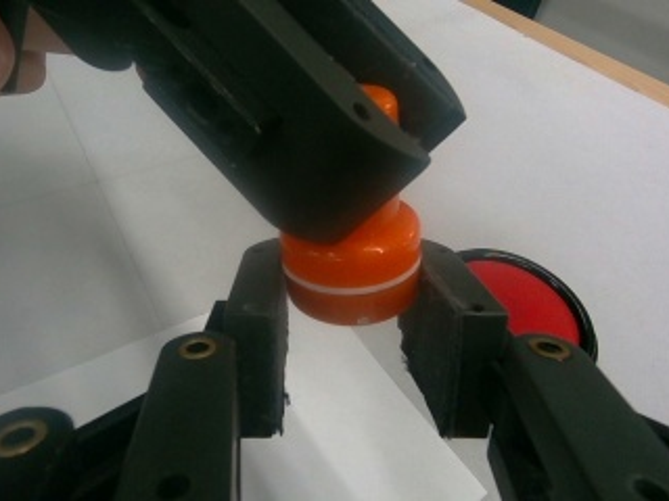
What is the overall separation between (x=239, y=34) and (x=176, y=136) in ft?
0.687

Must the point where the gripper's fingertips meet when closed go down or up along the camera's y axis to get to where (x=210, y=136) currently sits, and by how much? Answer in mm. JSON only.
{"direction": "up", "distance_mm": 23}

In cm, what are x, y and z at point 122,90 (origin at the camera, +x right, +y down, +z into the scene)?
(-13.3, -10.0, 27.6)

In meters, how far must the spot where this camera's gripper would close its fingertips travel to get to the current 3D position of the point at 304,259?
0.038

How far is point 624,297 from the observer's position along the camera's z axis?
213 mm

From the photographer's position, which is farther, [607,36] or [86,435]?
[607,36]

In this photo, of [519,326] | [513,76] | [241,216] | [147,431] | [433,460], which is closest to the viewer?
[147,431]

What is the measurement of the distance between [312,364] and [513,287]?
8.9 cm

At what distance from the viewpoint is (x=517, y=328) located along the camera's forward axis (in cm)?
17.8

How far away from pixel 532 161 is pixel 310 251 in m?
0.243

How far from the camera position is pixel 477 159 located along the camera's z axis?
0.898ft

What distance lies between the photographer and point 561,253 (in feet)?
0.747

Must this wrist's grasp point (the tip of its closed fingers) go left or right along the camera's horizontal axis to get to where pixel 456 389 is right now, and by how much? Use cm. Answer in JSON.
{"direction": "right", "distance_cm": 1.8}

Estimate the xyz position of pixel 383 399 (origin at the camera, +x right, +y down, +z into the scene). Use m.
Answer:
(0.017, 0.053, 0.163)

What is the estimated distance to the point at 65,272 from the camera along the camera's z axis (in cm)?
18.0

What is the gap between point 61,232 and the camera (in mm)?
194

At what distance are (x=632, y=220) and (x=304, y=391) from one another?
0.204m

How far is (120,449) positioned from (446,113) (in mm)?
74

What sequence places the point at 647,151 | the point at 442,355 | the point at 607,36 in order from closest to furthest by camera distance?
the point at 442,355 → the point at 647,151 → the point at 607,36

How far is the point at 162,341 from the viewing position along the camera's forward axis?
6.52 inches

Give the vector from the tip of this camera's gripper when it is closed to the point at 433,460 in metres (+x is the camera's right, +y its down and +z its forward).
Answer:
(0.031, 0.062, 0.038)

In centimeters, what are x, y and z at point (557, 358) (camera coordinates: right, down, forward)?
(3.2, 1.6, 6.8)

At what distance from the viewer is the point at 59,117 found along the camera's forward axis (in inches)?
9.81

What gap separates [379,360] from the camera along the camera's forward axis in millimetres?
174

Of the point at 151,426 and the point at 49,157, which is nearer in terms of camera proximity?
the point at 151,426

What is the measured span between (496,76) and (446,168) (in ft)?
0.450

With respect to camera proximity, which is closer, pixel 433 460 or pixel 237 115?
pixel 237 115
